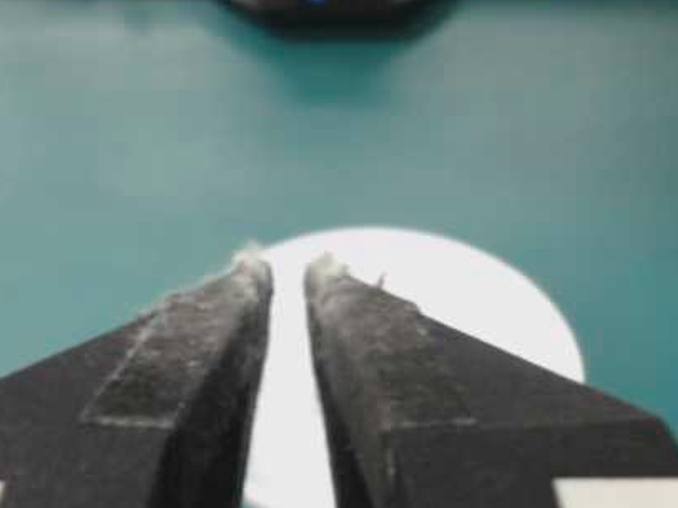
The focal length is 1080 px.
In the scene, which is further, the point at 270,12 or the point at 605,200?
the point at 270,12

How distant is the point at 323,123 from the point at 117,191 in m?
0.136

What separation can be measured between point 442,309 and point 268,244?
129 mm

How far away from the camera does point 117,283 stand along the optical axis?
54.0cm

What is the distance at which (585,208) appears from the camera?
59.4 cm

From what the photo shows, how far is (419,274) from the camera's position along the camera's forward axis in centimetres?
46.9

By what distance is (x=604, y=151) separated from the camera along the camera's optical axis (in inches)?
25.11

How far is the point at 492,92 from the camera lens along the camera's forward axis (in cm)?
69.0

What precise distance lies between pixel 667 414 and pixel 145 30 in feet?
1.480

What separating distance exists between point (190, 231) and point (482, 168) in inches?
6.81

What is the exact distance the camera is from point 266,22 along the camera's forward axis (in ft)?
2.503

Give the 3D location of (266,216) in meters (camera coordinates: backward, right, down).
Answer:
(-0.583, -0.039, -0.020)

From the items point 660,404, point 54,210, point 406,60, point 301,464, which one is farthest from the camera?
point 406,60

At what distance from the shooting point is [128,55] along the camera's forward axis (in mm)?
722

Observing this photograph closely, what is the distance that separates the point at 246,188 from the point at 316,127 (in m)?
0.076

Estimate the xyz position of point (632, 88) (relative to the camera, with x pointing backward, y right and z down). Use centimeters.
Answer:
(-69.6, 18.7, -10.6)

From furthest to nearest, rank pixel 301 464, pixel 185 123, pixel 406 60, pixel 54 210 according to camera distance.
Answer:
pixel 406 60
pixel 185 123
pixel 54 210
pixel 301 464

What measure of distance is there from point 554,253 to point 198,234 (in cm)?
18.6

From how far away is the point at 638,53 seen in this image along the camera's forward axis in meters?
0.732

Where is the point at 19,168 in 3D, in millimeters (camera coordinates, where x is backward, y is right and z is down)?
(-616, -184, -49)

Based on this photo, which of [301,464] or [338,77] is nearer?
[301,464]

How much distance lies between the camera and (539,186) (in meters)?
0.609

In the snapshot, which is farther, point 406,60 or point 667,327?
point 406,60
